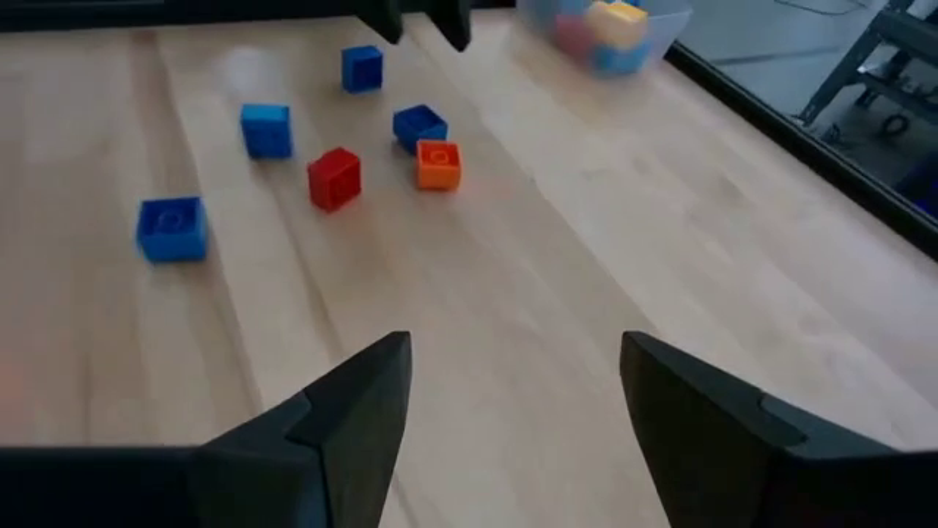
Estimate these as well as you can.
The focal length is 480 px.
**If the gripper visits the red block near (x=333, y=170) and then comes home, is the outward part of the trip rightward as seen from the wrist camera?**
No.

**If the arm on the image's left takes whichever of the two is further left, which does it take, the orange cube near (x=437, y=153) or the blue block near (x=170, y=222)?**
The blue block.

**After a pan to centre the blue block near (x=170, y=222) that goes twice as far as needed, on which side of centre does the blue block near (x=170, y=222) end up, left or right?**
Right.

